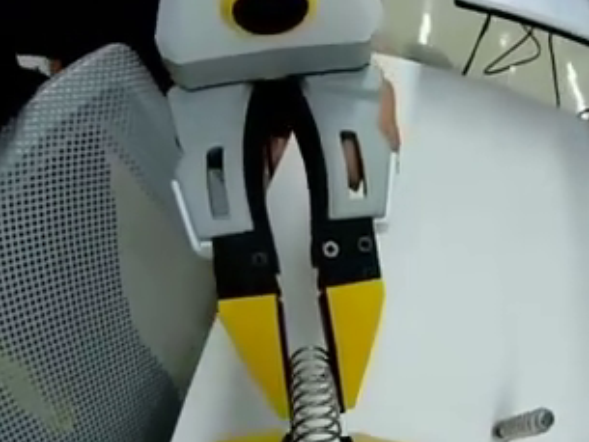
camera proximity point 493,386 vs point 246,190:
point 246,190
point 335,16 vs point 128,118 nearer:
point 335,16
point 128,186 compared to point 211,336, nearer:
point 128,186
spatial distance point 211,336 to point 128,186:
11.5 centimetres
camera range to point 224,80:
13.8 centimetres
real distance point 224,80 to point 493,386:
25.4 centimetres
